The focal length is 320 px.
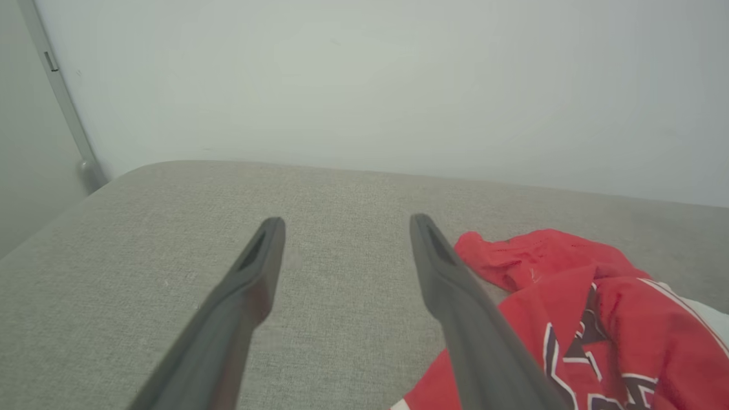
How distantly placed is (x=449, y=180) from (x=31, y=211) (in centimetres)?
77.4

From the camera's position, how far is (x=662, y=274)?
0.312 metres

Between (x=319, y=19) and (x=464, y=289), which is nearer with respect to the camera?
(x=464, y=289)

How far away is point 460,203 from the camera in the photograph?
1.330 ft

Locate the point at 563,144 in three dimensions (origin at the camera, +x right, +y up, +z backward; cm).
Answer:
(39.4, 12.0, -62.1)

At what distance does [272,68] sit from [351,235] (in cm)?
40.1

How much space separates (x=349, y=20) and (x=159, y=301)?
0.498 metres

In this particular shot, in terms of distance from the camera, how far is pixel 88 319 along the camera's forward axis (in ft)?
0.774

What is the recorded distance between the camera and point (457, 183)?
1.512 ft

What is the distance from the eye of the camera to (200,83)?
0.597 metres

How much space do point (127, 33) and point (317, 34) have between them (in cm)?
35.2

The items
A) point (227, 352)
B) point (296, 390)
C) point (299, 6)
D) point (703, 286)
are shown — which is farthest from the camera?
point (299, 6)

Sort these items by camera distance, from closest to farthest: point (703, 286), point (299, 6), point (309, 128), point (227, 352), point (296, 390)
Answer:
point (227, 352), point (296, 390), point (703, 286), point (299, 6), point (309, 128)

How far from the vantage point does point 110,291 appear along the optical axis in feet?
0.850

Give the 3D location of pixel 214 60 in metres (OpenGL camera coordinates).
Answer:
(-0.276, 0.266, -0.572)

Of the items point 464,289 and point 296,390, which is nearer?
point 464,289

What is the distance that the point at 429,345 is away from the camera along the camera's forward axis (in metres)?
0.235

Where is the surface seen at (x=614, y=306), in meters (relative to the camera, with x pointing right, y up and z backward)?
(0.179, -0.073, -0.222)

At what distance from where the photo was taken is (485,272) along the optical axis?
0.286 m

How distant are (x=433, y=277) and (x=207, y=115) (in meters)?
0.673

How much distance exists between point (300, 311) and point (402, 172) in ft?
1.511

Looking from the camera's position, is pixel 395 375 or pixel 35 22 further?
pixel 35 22

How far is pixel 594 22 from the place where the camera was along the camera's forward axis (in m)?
0.508
